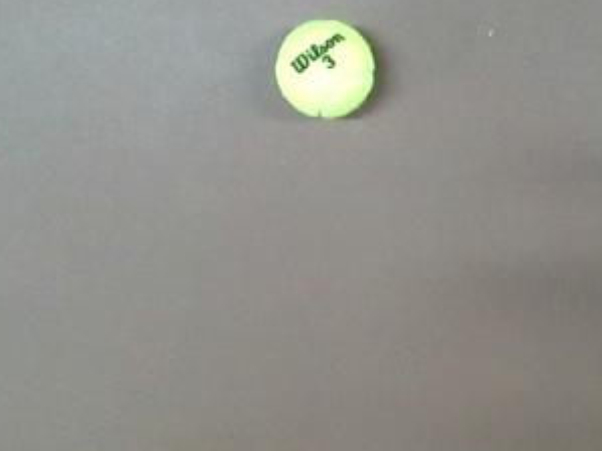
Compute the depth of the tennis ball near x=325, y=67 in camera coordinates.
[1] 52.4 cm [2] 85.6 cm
[1]
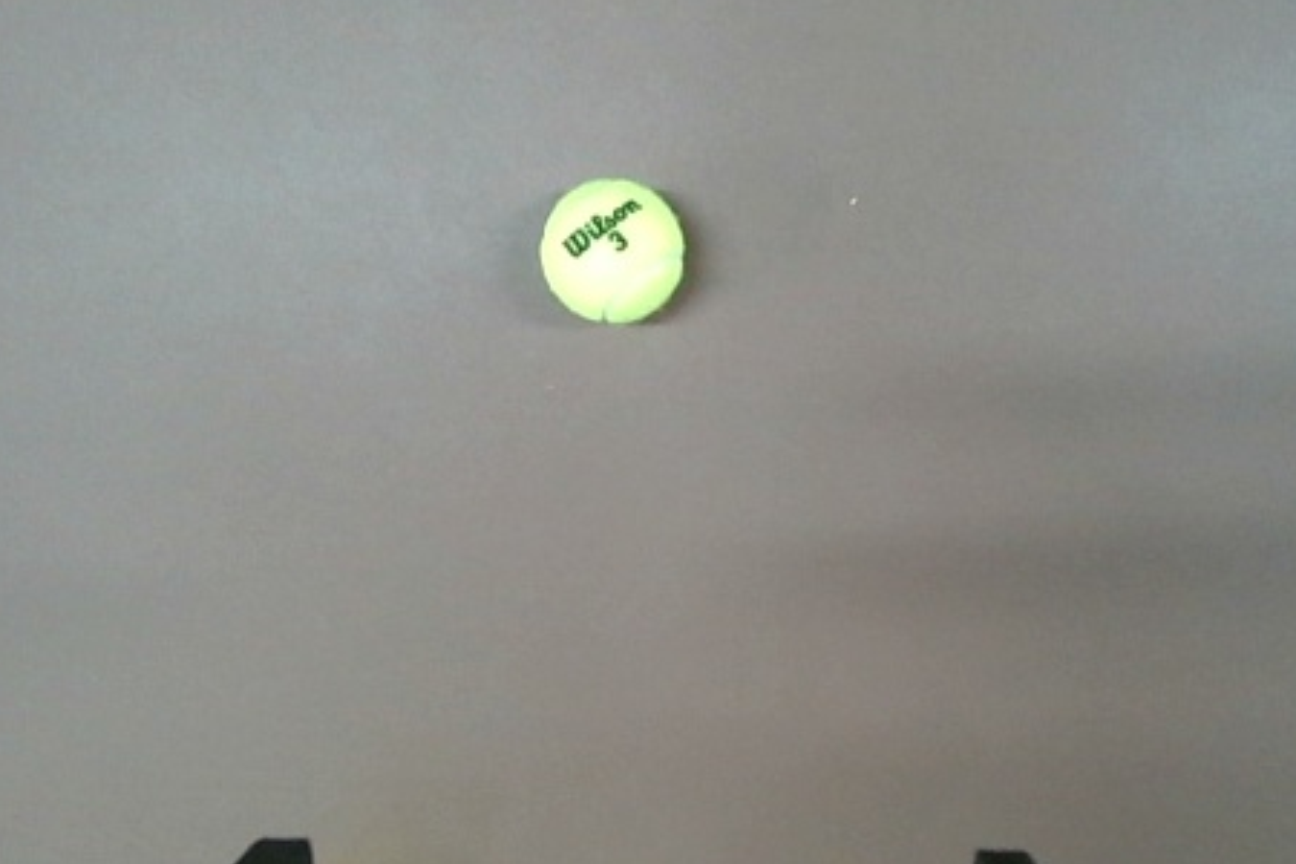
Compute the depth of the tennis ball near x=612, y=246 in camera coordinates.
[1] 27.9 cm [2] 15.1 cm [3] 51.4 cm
[3]
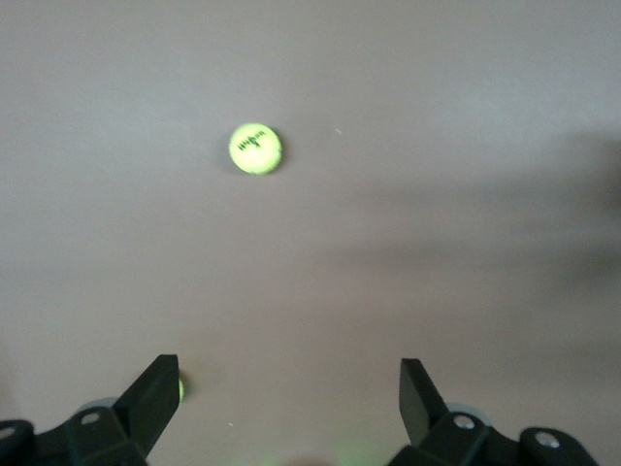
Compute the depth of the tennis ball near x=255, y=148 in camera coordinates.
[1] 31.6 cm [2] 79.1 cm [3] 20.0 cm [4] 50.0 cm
[4]
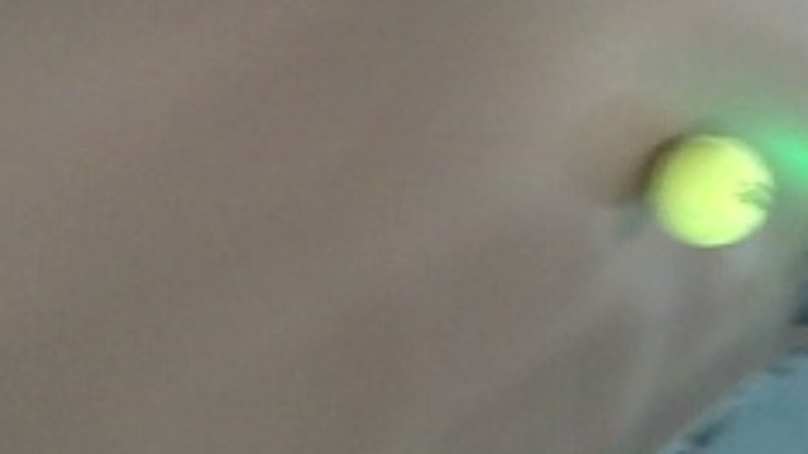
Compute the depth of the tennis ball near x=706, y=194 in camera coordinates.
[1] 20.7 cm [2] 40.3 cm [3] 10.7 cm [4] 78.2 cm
[4]
